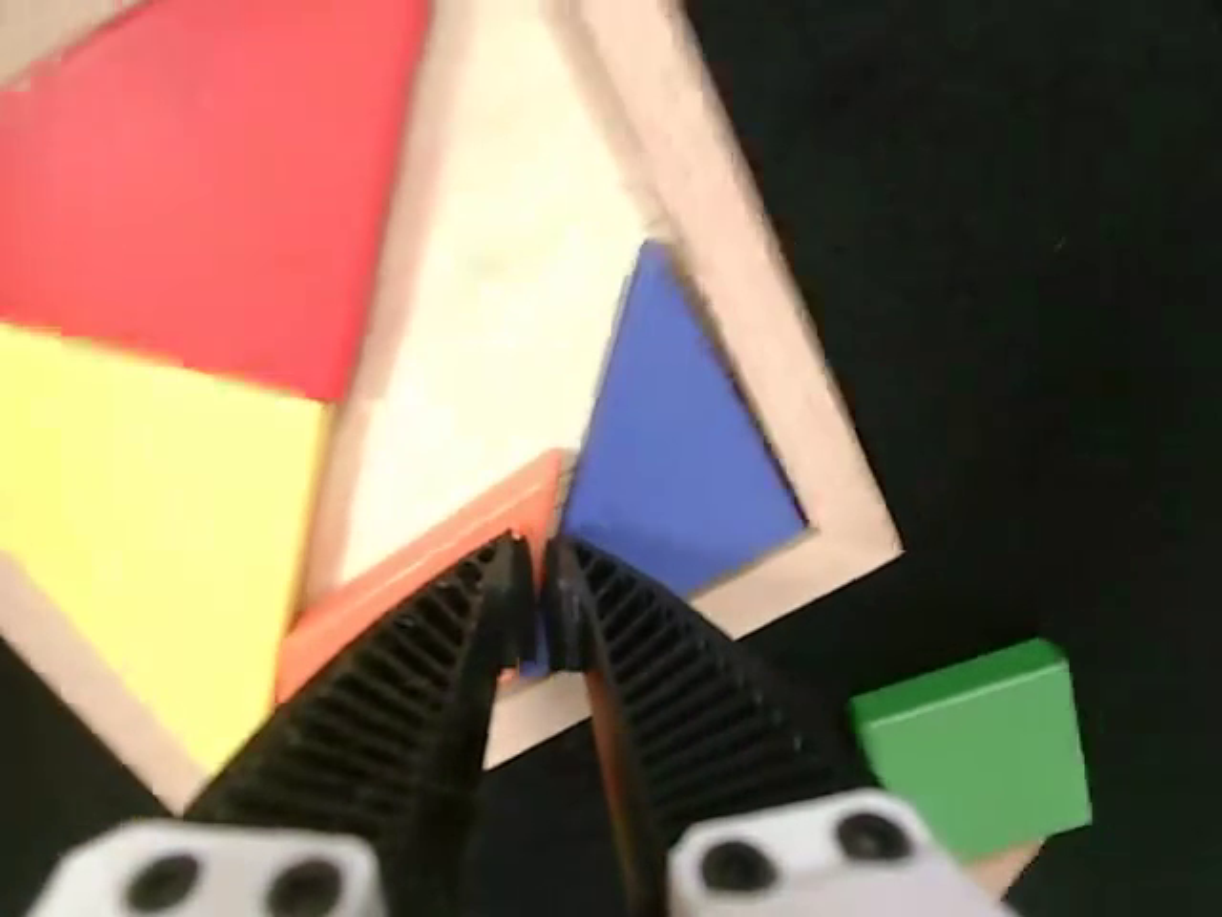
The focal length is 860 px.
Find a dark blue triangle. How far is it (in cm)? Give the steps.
Position in the image: (669, 449)
Endpoints: (577, 466), (736, 386)
Size in the image = sqrt((736 - 577)**2 + (466 - 386)**2) = 178 px
Actual size ~ 2.6 cm
Distance = focal length * actual size / size in the image = 860 * 2.6 / 178 = 12.6 cm
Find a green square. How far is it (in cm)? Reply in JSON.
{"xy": [974, 747], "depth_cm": 14.6}
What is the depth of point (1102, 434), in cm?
14.0
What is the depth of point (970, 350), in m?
0.133
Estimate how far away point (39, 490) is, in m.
0.121
